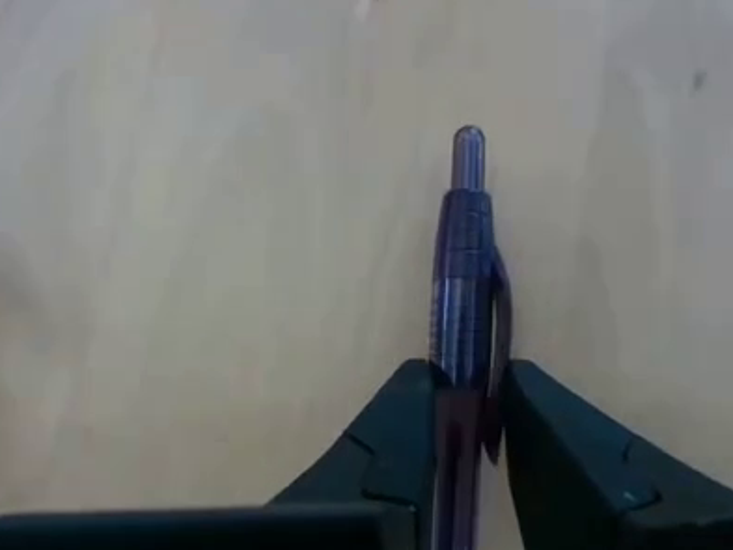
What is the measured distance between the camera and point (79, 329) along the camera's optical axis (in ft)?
0.436

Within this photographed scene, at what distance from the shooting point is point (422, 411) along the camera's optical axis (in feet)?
0.273

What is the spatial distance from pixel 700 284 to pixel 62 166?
0.140m

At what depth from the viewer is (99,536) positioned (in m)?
0.037

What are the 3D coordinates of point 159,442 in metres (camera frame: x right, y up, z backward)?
(-0.042, -0.035, -0.127)

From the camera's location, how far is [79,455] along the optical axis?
12.9 cm

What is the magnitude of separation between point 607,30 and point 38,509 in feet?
0.518

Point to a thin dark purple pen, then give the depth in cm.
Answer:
(463, 248), 10.8 cm

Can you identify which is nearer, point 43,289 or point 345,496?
point 345,496

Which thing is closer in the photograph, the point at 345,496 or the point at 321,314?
the point at 345,496

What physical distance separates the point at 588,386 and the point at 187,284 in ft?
0.283

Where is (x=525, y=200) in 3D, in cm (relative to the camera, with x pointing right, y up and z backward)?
(3.4, 1.6, -12.6)

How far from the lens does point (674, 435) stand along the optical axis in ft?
0.377

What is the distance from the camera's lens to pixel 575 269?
0.122 meters

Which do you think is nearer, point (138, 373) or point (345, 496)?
point (345, 496)

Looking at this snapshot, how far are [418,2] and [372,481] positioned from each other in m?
0.110

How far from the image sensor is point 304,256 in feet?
0.424

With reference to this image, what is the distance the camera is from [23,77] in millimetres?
144
